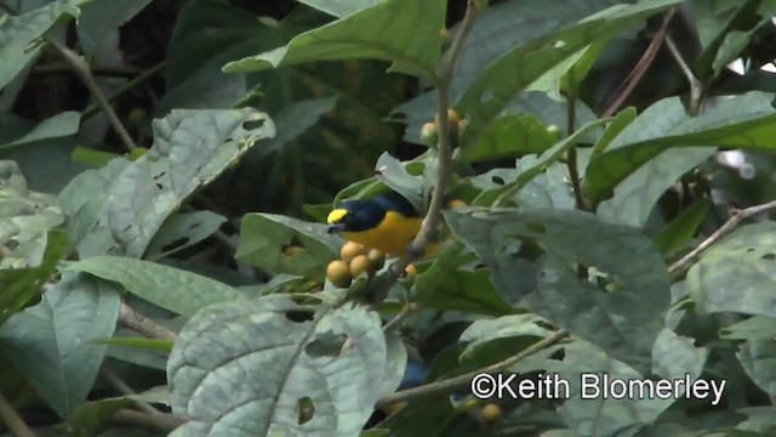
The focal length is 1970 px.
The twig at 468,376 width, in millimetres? Roughly 5 mm
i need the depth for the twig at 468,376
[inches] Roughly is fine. Roughly 42 in
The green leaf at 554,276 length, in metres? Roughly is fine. Roughly 0.12 m
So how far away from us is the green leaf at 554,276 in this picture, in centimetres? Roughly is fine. Roughly 97 cm
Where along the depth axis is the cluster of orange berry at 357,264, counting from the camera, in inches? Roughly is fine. Roughly 41 in
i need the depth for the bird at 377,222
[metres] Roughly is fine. Roughly 1.18 m
